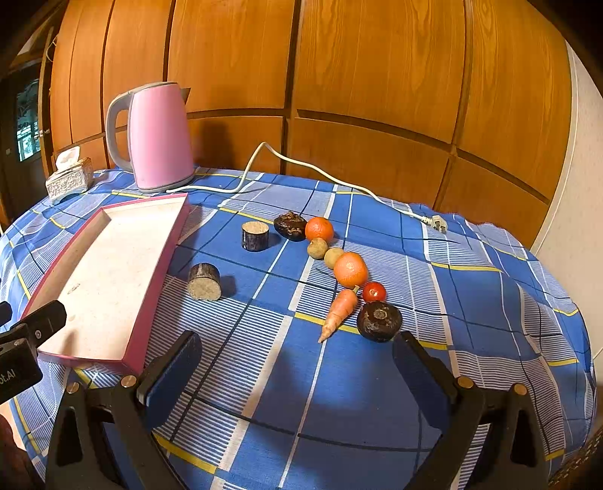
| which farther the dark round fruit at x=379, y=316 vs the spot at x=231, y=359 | The dark round fruit at x=379, y=316 |
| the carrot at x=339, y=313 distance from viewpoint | 20.8 centimetres |
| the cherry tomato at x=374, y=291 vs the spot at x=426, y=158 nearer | The cherry tomato at x=374, y=291 |
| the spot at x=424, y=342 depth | 19.9 centimetres |
